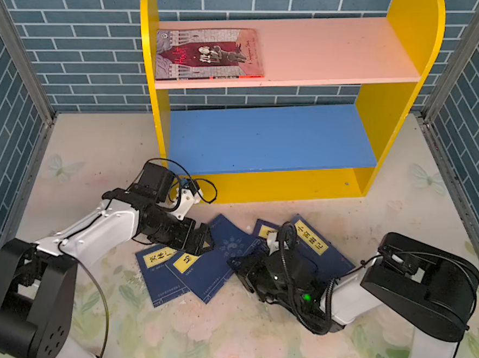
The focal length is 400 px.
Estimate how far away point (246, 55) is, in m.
0.763
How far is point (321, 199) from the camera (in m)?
1.049
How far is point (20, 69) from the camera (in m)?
1.131
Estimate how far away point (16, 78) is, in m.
1.120
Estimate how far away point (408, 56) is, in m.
0.783
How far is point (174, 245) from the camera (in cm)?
79.6
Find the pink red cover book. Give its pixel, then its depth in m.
(184, 53), 0.764 m
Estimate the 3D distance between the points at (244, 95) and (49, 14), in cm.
58.5
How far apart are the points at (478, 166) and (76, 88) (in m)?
1.155
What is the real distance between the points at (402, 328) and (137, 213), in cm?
60.8
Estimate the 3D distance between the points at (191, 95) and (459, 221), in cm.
81.5
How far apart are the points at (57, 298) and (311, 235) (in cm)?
63.7
